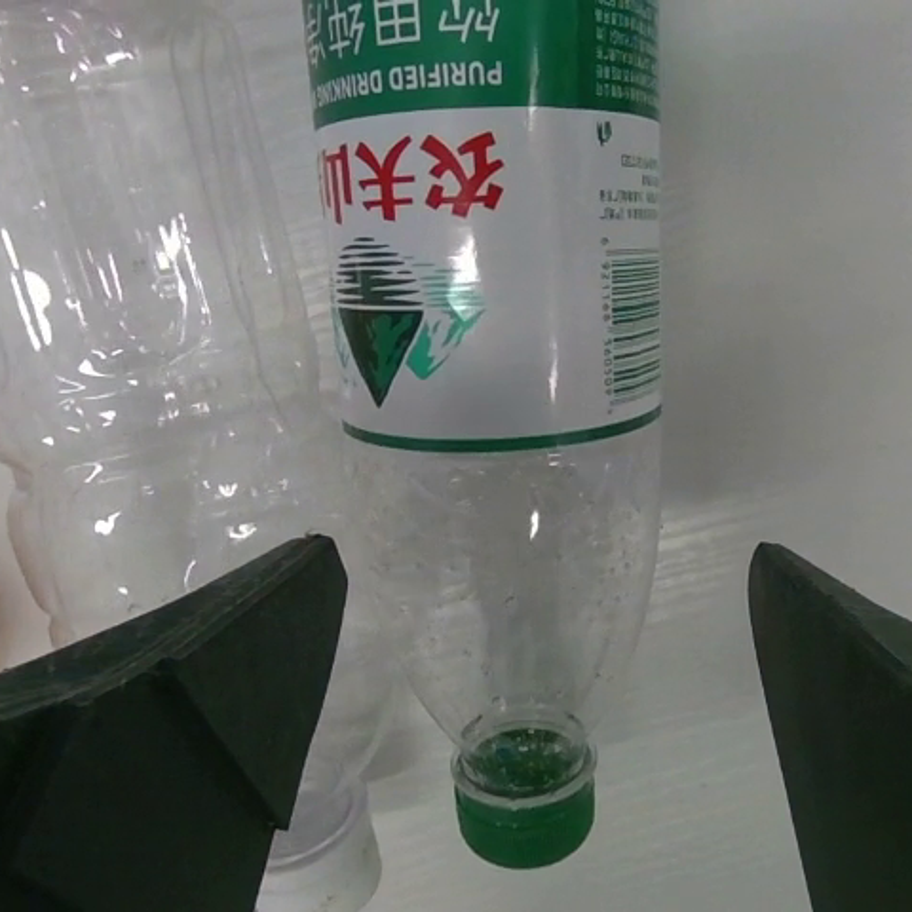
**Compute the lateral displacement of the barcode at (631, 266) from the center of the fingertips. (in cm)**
1.5cm right

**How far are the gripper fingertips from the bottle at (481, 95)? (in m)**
Approximately 0.077m

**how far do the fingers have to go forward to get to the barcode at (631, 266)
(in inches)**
Approximately 1.3in

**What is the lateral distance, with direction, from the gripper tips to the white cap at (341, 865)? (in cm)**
4.6cm left

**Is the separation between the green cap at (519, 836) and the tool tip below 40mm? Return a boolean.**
False

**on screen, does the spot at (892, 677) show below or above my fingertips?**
Below

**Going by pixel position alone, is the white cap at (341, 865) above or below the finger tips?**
Below

